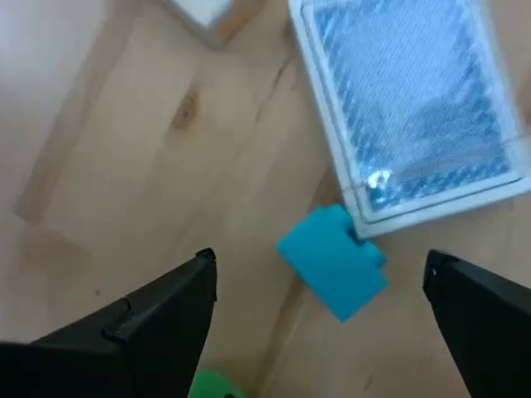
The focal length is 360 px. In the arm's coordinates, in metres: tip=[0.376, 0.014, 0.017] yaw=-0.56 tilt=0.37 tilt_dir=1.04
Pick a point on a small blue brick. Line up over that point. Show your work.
Small blue brick: at (337, 262)
Spot straight below the gripper: (323, 265)
Error right in the image: about 0.004 m
Error up in the image: about 0.001 m
Image right, in the arm's axes = (cos(yaw), sin(yaw)) = (cos(-0.56), sin(-0.56)) = (0.847, -0.531)
Image up, in the arm's axes = (-sin(yaw), cos(yaw)) = (0.531, 0.847)
Move = error right * image right + error up * image up = 0.004 * (0.847, -0.531) + 0.001 * (0.531, 0.847) = (0.004, -0.001) m
New position = tip + move = (0.376, 0.014) + (0.004, -0.001) = (0.380, 0.013) m
Distance to move = sqrt(0.004^2 + (-0.001)^2) = 0.004 m
Already lined up (within 0.02 m)? 0.004 < 0.02, so yes
